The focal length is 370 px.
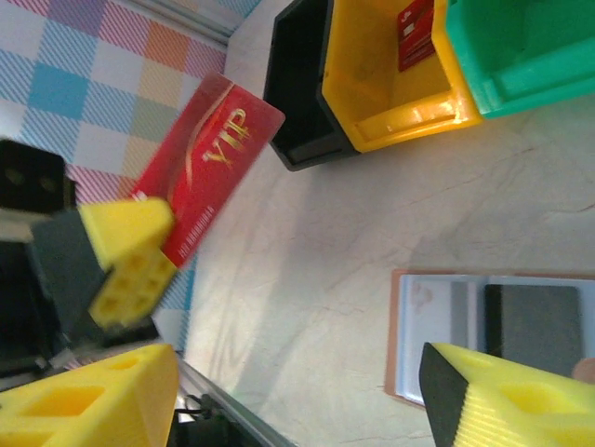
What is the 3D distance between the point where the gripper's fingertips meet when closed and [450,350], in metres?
0.036

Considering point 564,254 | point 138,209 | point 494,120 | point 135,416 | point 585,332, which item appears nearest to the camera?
point 135,416

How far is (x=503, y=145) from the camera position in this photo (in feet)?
0.860

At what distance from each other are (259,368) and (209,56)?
0.712 m

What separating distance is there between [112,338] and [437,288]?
0.721ft

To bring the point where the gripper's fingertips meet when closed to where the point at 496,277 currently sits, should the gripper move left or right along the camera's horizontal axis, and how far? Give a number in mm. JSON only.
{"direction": "right", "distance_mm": 134}

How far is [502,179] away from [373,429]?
23.1 centimetres

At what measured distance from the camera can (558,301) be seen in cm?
21.0

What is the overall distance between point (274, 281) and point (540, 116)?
343 millimetres

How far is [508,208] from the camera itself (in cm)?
25.1

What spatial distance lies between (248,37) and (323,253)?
533 millimetres

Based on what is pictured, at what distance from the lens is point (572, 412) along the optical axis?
0.201 ft

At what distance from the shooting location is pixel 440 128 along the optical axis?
274mm

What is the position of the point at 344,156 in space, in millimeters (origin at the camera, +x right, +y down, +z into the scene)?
(52, -68, 367)

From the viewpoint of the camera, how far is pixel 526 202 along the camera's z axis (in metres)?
0.242

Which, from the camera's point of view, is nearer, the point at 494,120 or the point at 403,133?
the point at 494,120

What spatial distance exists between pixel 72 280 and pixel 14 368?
1.84 inches

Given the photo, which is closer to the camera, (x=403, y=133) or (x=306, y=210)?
(x=403, y=133)

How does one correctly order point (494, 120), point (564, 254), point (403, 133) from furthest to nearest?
1. point (403, 133)
2. point (494, 120)
3. point (564, 254)

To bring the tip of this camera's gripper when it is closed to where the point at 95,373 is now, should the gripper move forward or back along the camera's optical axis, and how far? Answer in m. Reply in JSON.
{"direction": "back", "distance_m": 0.018}

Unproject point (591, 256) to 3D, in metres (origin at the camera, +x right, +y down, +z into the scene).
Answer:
(0.172, 0.018, 0.208)

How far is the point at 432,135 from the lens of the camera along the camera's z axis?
31.5 cm

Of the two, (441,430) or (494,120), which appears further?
(494,120)

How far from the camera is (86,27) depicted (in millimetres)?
717

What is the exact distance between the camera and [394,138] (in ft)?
1.009

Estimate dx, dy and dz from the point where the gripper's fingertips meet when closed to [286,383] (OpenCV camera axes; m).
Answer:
(-0.009, 0.151, 0.335)

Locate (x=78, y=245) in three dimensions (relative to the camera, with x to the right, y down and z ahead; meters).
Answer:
(-0.095, 0.009, 0.161)
